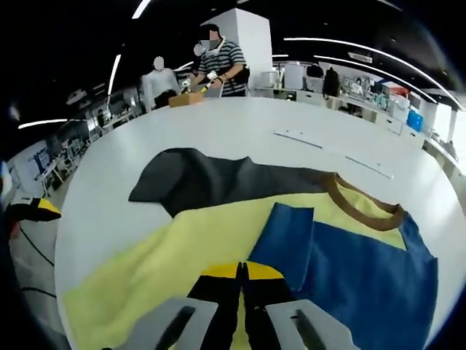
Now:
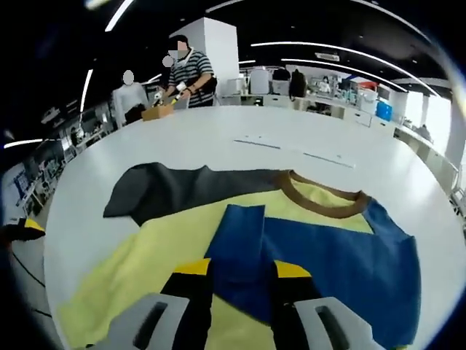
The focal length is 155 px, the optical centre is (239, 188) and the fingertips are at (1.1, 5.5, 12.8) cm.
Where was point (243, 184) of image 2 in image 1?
[288, 183]
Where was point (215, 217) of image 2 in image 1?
[261, 215]
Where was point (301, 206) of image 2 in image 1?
[346, 213]
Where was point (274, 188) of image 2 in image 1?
[321, 190]
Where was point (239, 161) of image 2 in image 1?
[278, 156]
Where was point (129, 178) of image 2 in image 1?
[161, 162]
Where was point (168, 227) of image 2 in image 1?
[207, 220]
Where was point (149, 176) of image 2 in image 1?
[184, 162]
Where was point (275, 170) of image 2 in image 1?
[320, 171]
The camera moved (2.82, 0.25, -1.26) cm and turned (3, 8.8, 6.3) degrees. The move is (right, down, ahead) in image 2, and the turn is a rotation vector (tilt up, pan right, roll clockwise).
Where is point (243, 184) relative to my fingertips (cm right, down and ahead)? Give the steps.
Match in image 1: (288, 183)
Lens distortion: too large to triangulate
Estimated depth ≈ 21.5 cm
Right of the camera = (x − centre x) × depth / focal length = (243 − 239) × 21.5 / 155 = 0.6 cm
Down from the camera = (y − centre y) × depth / focal length = (184 − 188) × 21.5 / 155 = -0.6 cm
From the fingertips = (right, down, depth) − fingertips = (0.6, -0.6, 21.5) − (1.1, 5.5, 12.8) = (-0.5, -6.1, 8.7) cm
Between the fingers? no
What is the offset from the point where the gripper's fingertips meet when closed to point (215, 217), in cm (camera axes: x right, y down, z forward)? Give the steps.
Match in image 1: (261, 215)
Lens distortion: small
Corrected for the turn = (261, 215) rotated by (-3, -8.8, -6.3) degrees = (240, 222)
Disparity in x = 240 − 215 = 25 px
Pixels from centre = 240 − 239 = 1 px
Depth = (focal length × move right − pixels from centre × move ahead) / disparity = (155 × 2.82 − 1 × (-1.26)) / 25 = (437.1 − (-1.26)) / 25 = 438.36 / 25 = 17.5 cm
Right of the camera = (x − centre x) × depth / focal length = (215 − 239) × 17.5 / 155 = -2.7 cm
Down from the camera = (y − centre y) × depth / focal length = (217 − 188) × 17.5 / 155 = 3.3 cm
From the fingertips = (right, down, depth) − fingertips = (-2.7, 3.3, 17.5) − (1.1, 5.5, 12.8) = (-3.8, -2.2, 4.7) cm
Between the fingers? no
